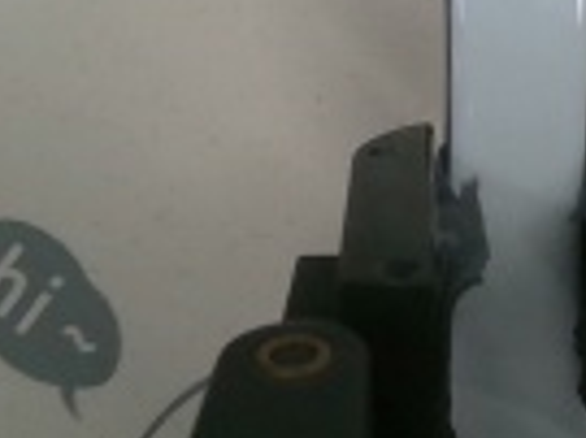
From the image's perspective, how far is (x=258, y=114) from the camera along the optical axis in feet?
0.489

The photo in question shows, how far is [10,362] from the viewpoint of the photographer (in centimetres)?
15.2

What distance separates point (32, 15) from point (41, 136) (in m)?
0.021

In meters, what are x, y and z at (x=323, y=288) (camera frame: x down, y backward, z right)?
(0.006, -0.086, 0.003)

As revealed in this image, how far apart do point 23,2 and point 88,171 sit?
33mm

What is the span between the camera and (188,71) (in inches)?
6.04

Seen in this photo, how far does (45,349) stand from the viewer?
5.94 inches

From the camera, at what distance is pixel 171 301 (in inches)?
5.80

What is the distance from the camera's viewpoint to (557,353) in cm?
9.4

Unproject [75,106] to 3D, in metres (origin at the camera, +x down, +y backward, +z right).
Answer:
(-0.018, -0.157, -0.034)

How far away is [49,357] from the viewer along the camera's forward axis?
15.1 cm

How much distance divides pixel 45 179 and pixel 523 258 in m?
0.089

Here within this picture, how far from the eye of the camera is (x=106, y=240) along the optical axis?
0.152 meters

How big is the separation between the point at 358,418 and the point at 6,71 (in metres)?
0.115

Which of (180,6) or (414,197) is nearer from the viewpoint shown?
(414,197)

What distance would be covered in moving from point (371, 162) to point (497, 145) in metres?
0.014

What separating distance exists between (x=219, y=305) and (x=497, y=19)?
72 millimetres

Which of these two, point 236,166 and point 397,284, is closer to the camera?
point 397,284

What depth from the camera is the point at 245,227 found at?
146 millimetres

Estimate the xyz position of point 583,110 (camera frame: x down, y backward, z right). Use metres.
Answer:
(-0.011, -0.089, 0.029)
